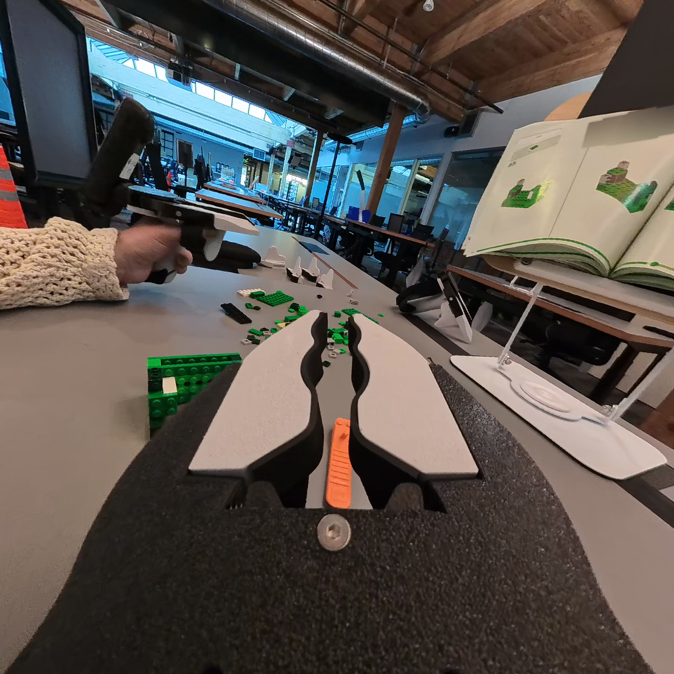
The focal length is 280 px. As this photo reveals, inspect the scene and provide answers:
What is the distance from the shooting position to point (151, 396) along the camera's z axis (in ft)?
0.58

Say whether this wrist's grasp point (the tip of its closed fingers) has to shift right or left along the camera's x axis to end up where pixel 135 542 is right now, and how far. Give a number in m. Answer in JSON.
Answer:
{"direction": "left", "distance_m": 0.036}

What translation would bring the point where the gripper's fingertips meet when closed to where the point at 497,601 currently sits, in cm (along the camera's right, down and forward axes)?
(2.4, 4.9, -10.1)

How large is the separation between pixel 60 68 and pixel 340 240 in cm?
453.3

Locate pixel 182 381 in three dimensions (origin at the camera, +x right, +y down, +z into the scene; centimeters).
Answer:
(-11.0, 3.1, 20.2)

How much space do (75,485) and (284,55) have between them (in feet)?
19.21

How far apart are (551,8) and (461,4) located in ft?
3.20

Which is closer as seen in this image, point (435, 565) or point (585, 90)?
point (435, 565)

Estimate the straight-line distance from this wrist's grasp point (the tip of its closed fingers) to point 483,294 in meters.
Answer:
2.16

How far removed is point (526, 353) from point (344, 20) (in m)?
4.83

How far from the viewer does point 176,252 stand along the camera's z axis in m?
0.35

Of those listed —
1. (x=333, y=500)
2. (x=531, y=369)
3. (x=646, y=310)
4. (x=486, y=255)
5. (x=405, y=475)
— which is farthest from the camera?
(x=531, y=369)

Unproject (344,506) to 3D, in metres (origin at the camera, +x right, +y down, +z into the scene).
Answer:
(0.005, 0.101, 0.169)

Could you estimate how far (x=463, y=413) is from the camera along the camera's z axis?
0.08 m

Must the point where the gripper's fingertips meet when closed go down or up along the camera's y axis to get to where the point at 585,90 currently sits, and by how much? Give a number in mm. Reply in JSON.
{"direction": "up", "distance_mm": 2923}

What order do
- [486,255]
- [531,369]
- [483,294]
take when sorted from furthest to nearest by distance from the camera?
[483,294], [531,369], [486,255]

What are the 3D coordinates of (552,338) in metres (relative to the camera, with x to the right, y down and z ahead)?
(1.143, 0.010, 1.503)

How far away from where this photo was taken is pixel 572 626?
0.04 metres

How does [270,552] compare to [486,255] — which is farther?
[486,255]

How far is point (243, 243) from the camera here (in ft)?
3.36

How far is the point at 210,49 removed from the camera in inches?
155.68

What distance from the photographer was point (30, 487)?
0.459 ft

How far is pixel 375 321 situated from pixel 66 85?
75.5 cm

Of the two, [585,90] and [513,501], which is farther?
[585,90]

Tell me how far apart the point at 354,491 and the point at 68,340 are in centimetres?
27.0

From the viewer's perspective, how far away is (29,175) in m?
0.48

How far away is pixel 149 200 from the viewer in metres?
0.30
